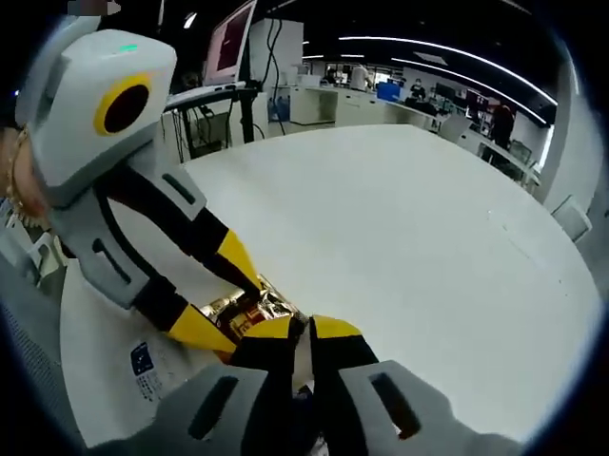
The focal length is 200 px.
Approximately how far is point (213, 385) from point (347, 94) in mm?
2918

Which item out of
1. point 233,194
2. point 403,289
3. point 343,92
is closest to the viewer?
point 403,289

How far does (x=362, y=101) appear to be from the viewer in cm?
208.4

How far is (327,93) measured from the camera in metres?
2.923

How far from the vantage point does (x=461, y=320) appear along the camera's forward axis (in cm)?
11.6

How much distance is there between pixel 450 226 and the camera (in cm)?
20.8

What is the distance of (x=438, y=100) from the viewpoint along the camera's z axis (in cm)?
317.5

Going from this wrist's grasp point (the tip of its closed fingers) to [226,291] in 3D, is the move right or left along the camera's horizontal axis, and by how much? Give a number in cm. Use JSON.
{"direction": "left", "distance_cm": 7.0}

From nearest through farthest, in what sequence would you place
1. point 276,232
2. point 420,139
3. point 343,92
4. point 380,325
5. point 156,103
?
point 156,103 < point 380,325 < point 276,232 < point 420,139 < point 343,92

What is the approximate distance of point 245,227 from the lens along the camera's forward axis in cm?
19.9

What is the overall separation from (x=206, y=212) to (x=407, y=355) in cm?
16.6

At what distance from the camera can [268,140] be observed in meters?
0.417

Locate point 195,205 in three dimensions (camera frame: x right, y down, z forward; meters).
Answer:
(-0.066, -0.014, 0.113)

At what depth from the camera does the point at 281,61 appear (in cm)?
280.3

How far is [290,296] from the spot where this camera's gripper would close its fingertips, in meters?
0.025

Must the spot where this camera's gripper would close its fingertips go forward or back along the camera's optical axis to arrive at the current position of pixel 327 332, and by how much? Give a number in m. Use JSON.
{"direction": "back", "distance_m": 0.043}

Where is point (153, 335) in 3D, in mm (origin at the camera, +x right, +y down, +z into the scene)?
(-112, 81, 104)

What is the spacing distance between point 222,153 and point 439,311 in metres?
0.421

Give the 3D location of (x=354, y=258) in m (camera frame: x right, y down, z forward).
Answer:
(0.046, 0.027, 0.171)

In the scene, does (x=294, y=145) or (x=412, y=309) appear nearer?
(x=412, y=309)

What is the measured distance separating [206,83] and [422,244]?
72.8 cm

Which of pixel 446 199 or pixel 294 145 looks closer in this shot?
pixel 446 199

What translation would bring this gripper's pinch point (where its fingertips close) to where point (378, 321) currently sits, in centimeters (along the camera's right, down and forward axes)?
(4.3, 1.2, -0.1)

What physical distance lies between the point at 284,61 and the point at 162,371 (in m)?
4.267

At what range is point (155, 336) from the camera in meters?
0.104

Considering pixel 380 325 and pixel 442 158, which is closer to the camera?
pixel 380 325

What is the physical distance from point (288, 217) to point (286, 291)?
89 mm
